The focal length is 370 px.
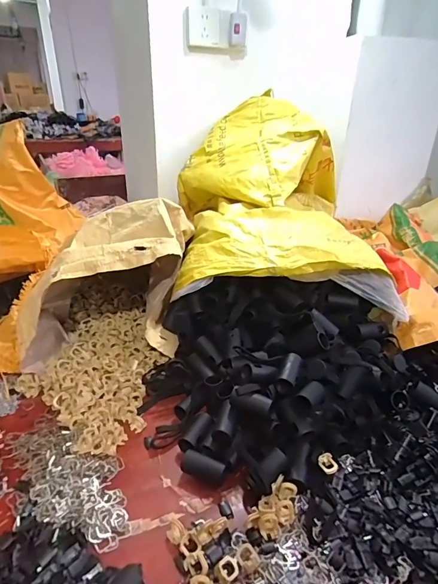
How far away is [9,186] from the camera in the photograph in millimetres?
965

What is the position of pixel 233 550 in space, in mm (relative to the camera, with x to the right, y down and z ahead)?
(16, 302, 434)

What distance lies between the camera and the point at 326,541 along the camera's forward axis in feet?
1.462

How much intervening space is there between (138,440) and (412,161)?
1.249 m

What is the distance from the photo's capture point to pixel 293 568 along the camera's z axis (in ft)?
1.387

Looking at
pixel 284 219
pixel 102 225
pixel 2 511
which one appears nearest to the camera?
pixel 2 511

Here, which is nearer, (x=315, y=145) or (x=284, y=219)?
(x=284, y=219)

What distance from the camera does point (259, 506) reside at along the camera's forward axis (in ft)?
1.556

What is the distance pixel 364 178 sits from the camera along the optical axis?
4.663 ft

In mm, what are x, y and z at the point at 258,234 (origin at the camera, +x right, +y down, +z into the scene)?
(77, -112, 718)

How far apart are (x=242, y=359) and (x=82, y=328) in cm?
34.9

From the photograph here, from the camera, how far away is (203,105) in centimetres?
105.4

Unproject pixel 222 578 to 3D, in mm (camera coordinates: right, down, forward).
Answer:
(4, 315, 407)

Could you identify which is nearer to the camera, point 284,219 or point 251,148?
point 284,219

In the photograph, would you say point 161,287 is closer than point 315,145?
Yes

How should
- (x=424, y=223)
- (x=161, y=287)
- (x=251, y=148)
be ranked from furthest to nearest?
(x=424, y=223) → (x=251, y=148) → (x=161, y=287)

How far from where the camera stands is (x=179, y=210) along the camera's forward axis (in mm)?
725

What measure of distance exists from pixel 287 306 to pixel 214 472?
0.320 metres

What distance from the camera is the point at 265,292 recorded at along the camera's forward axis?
71.2 centimetres

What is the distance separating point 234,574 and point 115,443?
250 millimetres

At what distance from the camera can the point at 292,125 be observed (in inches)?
41.69

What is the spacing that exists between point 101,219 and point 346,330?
1.664 ft

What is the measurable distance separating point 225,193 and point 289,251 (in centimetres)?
28.4
